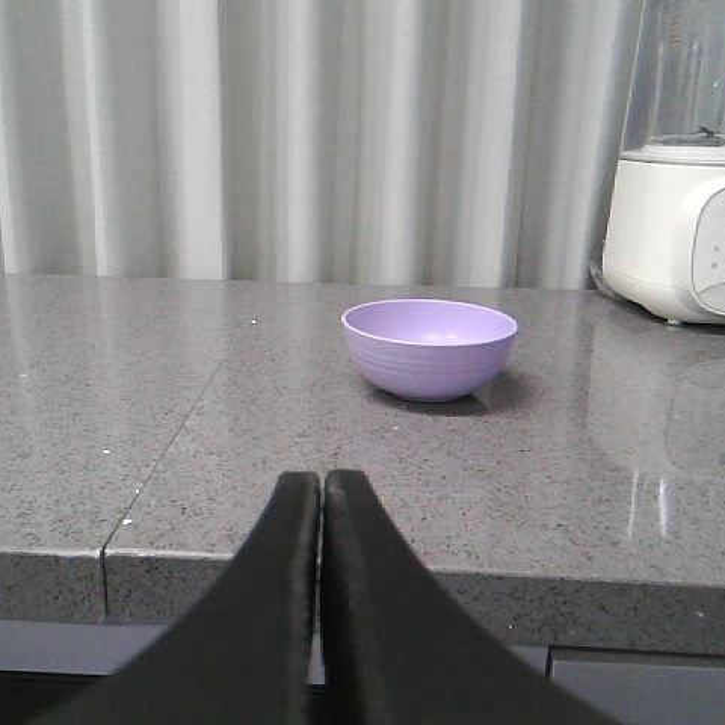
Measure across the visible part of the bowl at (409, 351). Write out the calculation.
Physical size ≈ 11.5 cm
Edge pixels: (351, 351), (509, 351)
Size in pixels = 509 - 351 = 158 px
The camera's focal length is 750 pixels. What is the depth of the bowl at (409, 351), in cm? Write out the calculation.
Distance from the camera = focal length * physical size / size in pixels = 750 * 11.5 / 158 = 54.6 cm
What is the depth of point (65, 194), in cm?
102.3
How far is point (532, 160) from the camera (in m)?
0.964
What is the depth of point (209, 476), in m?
0.455
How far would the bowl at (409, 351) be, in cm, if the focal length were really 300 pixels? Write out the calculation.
Distance from the camera = focal length * physical size / size in pixels = 300 * 11.5 / 158 = 21.8 cm
